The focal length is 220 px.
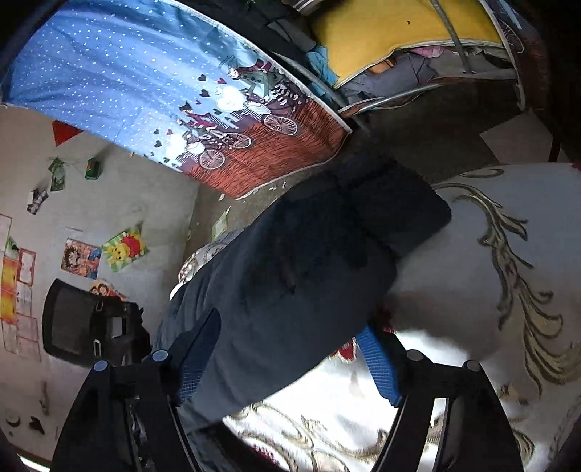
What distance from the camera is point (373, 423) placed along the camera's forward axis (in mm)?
92

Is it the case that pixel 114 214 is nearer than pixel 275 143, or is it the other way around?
pixel 275 143

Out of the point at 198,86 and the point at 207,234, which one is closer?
the point at 198,86

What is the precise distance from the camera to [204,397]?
0.426 feet

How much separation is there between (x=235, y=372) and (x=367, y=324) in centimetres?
8.0

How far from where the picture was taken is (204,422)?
5.37 inches

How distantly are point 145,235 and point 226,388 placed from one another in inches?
77.79

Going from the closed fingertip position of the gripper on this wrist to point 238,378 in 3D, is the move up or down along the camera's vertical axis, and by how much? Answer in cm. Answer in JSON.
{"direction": "down", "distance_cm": 3.8}

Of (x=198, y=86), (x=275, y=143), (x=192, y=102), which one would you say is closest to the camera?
(x=198, y=86)

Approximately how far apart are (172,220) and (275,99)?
1.719m

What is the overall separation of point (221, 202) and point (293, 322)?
1522 millimetres

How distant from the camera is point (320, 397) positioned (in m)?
0.113

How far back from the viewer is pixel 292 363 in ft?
0.346

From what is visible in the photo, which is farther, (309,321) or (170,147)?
(170,147)

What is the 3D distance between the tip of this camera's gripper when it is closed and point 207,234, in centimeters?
155.7

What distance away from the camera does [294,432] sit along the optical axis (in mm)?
126

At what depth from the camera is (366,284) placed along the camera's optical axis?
0.098 metres

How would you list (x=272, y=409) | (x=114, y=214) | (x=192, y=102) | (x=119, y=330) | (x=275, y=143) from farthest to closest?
(x=114, y=214), (x=119, y=330), (x=275, y=143), (x=192, y=102), (x=272, y=409)

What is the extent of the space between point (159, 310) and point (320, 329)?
2.056 metres

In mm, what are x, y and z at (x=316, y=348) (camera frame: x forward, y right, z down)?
(103, 15, 47)

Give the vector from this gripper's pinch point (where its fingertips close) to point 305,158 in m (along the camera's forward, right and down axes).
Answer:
(0.559, 0.062, -0.347)

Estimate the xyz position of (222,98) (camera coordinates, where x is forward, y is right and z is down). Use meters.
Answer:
(0.456, -0.168, -0.399)

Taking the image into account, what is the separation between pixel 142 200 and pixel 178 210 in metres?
0.369

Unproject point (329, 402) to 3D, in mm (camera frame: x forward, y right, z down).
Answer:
(109, 25, 89)

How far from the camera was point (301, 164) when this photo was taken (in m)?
0.730

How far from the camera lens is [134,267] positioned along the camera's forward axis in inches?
62.72

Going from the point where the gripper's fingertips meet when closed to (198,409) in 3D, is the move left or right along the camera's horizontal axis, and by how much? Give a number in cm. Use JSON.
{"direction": "left", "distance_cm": 7.2}
